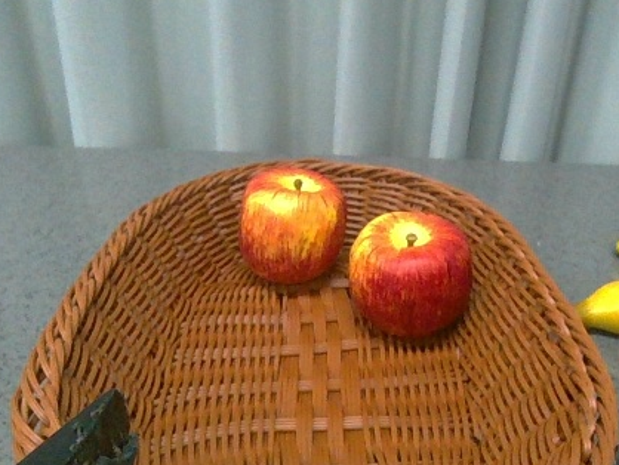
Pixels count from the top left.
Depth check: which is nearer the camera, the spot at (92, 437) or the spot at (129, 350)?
That's the spot at (92, 437).
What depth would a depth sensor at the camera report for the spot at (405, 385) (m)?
Approximately 0.303 m.
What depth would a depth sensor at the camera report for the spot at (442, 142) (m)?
The depth is 0.670 m.
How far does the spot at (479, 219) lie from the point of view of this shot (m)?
Roughly 0.369 m from the viewpoint.
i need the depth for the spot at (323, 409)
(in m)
Approximately 0.288 m.
